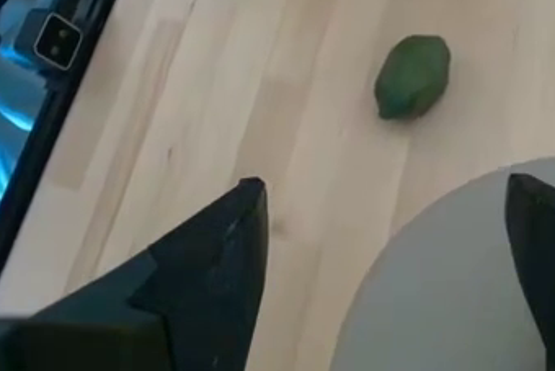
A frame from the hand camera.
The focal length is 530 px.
[INFO] distance from the avocado at (413, 79) to the grey mat at (464, 299): 0.162 m
[INFO] true width of the avocado at (413, 79): 0.054 m
